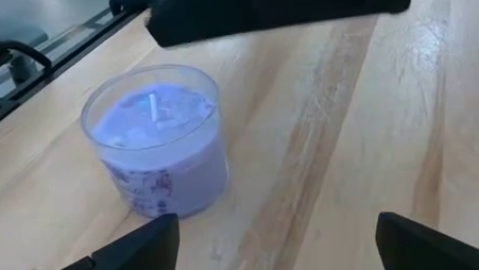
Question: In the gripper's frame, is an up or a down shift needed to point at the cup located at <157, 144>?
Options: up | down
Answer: up

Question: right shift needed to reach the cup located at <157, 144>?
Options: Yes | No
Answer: No

